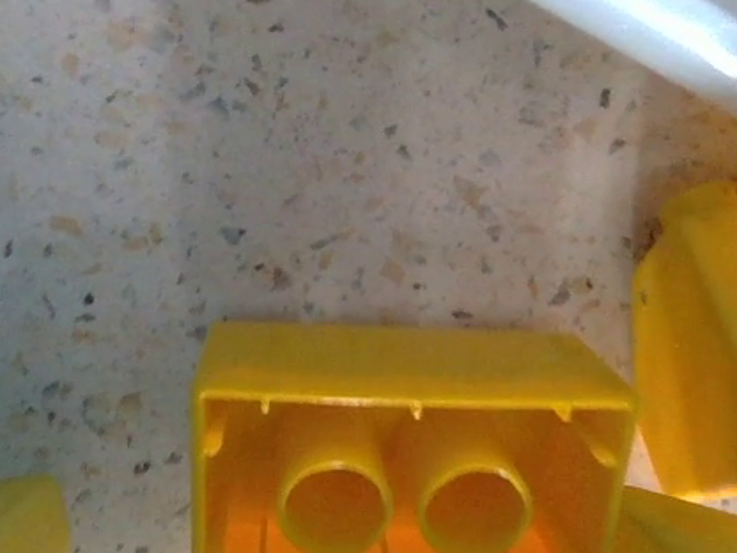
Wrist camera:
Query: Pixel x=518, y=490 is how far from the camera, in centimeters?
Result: about 7.7 cm
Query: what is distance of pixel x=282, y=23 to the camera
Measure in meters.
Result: about 0.082 m
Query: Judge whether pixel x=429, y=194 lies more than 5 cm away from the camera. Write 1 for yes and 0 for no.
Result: 1
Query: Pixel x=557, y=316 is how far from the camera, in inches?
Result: about 3.8 in
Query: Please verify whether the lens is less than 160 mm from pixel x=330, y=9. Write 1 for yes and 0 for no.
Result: 1
